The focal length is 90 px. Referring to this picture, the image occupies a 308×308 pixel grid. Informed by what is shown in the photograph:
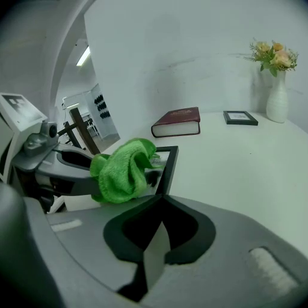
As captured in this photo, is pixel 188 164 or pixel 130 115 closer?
pixel 188 164

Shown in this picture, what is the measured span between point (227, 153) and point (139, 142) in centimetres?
17.2

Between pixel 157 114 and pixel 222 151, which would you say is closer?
pixel 222 151

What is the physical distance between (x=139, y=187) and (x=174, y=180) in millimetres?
68

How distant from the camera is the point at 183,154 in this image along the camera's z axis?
19.7 cm

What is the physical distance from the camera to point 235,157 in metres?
0.135

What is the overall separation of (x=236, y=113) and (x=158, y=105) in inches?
16.54

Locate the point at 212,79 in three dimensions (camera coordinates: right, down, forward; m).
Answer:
(0.264, -0.354, 0.298)

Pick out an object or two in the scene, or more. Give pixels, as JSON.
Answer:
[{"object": "white vase", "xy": [277, 96]}]

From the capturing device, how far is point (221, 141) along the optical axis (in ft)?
0.619

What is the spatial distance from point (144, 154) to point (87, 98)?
4929 millimetres

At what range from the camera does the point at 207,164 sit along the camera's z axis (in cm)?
15.1

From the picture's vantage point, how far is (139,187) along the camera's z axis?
0.346 feet

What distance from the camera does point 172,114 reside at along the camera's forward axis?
1.173ft

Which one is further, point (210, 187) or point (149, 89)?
point (149, 89)

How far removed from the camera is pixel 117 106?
670mm

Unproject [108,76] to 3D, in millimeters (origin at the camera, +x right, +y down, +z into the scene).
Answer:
(-368, -585, 536)

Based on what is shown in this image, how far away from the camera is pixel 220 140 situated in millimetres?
191
